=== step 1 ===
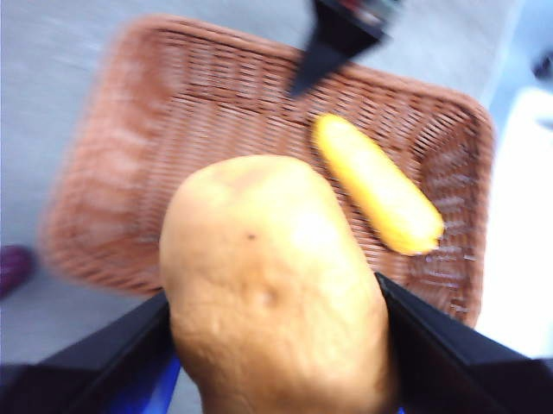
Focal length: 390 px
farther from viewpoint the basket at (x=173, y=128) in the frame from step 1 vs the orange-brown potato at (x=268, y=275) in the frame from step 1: The basket
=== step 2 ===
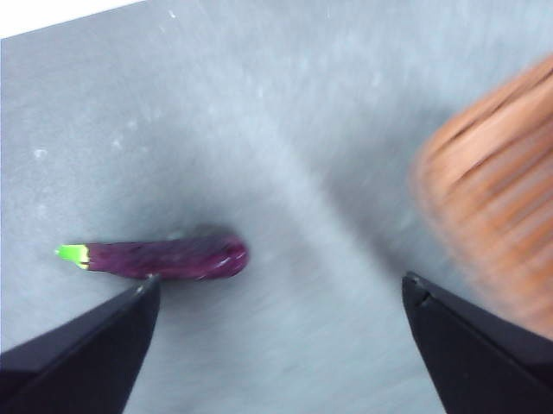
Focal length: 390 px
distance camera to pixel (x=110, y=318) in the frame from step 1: 37.1 centimetres
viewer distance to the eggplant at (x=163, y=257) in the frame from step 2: 35.8 centimetres
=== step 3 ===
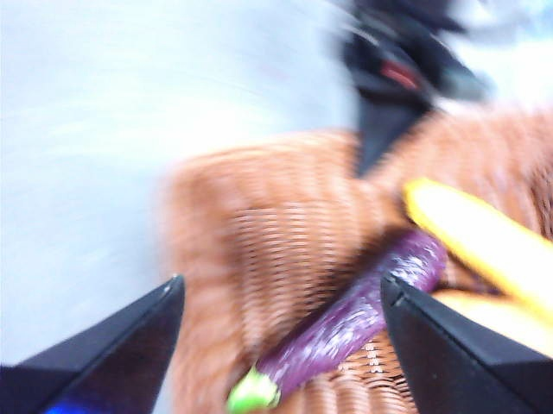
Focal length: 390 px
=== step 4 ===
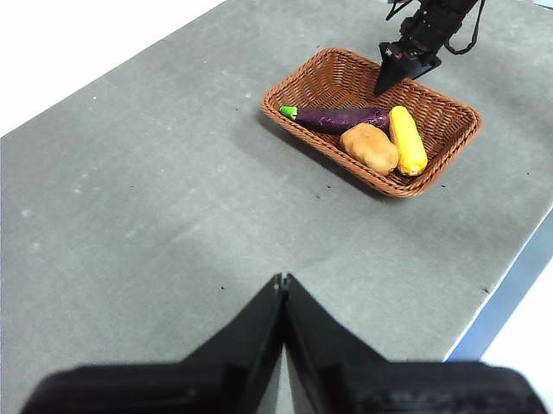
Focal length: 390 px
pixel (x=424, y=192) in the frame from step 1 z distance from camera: 38.5 centimetres
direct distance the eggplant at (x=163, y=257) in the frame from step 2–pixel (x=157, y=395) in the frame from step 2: 11.7 centimetres
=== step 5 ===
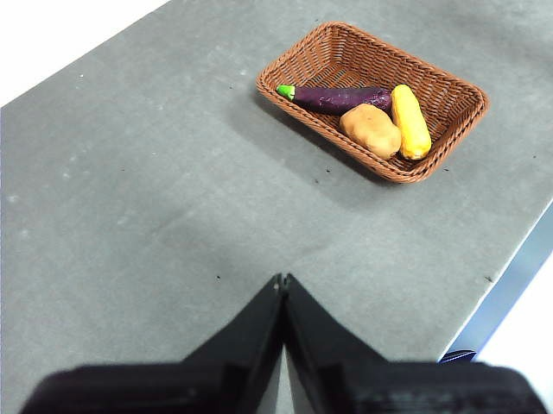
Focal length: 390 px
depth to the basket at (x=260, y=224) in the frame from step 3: 28.3 centimetres
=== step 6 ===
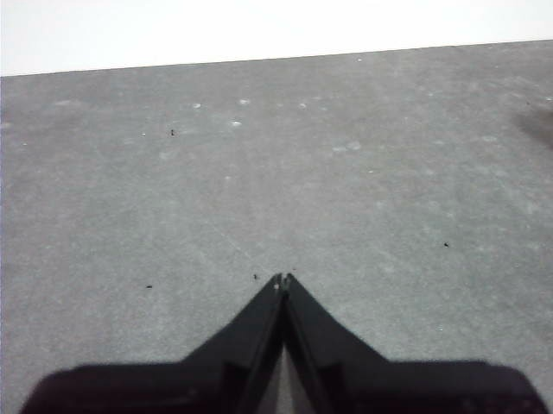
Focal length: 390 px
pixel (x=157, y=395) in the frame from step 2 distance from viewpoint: 33.7 centimetres
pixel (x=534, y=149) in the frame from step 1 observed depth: 45.1 centimetres
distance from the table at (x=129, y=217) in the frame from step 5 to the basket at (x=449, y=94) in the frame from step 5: 48.9 centimetres
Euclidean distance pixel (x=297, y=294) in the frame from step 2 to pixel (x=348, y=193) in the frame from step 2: 12.9 centimetres
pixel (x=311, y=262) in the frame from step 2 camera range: 39.9 centimetres
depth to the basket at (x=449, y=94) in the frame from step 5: 56.8 centimetres
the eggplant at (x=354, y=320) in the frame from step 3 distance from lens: 23.7 centimetres
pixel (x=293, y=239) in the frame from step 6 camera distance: 30.4 centimetres
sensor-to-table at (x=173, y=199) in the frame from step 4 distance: 60.3 centimetres
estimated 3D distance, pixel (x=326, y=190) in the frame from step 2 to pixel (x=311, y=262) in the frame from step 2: 8.6 centimetres
